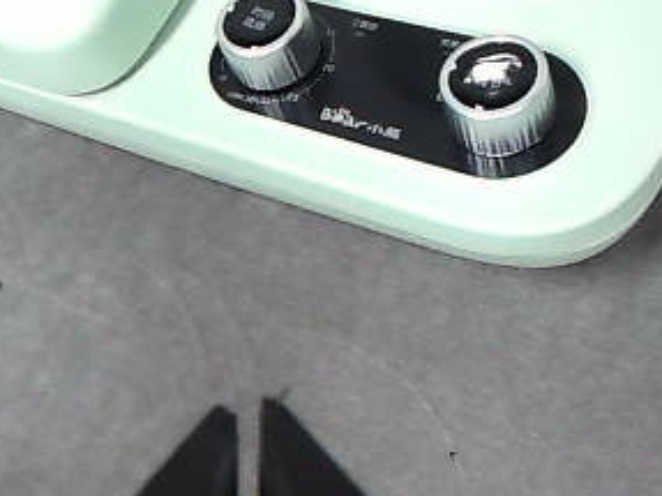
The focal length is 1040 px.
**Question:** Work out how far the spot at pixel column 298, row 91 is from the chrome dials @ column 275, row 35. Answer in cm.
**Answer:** Approx. 2.1 cm.

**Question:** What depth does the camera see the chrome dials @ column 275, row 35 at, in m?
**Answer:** Approx. 0.348 m.

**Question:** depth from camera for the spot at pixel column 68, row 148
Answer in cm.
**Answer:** Approx. 44.9 cm.

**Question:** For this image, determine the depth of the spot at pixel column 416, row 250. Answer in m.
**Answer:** Approx. 0.383 m.

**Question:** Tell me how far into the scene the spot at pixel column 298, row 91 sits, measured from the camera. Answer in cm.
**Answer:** Approx. 35.7 cm.

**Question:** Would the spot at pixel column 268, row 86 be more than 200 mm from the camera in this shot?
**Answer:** Yes.

